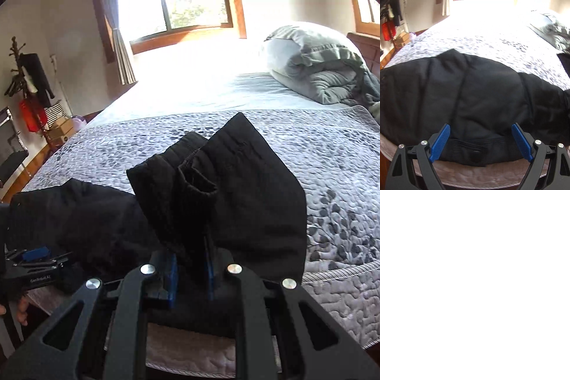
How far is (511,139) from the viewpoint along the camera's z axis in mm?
139

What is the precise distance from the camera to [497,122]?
0.155 m

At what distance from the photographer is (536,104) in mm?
164

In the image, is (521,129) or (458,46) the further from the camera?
(458,46)

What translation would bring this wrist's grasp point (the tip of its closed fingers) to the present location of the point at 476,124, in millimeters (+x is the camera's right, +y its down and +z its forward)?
(-6, 12, 23)

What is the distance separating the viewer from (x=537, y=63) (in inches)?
12.26

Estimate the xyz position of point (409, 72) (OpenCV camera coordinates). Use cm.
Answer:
(-17.5, -6.0, 18.7)

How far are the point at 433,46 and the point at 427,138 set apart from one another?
36.9 centimetres

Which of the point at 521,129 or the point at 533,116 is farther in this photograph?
the point at 533,116

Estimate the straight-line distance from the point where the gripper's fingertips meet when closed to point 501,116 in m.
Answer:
0.051

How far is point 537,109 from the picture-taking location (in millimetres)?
160

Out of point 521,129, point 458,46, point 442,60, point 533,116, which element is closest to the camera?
point 521,129

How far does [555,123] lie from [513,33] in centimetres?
74.3

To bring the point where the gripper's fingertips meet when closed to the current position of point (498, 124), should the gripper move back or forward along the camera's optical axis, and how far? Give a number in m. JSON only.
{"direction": "forward", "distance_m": 0.025}

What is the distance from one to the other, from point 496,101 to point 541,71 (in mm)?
275

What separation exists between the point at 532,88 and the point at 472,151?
0.601 feet

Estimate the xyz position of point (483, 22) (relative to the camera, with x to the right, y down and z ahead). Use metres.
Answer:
(0.075, -0.733, 0.685)

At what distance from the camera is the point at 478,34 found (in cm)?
44.9

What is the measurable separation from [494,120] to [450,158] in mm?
106

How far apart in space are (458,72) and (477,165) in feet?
0.654

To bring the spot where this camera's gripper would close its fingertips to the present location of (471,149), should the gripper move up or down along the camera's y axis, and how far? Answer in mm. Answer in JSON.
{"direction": "down", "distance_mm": 49}

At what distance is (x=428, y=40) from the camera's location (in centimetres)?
38.9

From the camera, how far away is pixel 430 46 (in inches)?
13.16

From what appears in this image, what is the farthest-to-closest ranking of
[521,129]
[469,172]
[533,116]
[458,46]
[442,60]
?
[458,46] > [442,60] > [533,116] > [469,172] > [521,129]

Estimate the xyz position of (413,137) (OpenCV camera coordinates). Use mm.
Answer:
(-119, 79, 127)

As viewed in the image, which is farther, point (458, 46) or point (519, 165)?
point (458, 46)

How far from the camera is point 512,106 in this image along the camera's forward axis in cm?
16.4
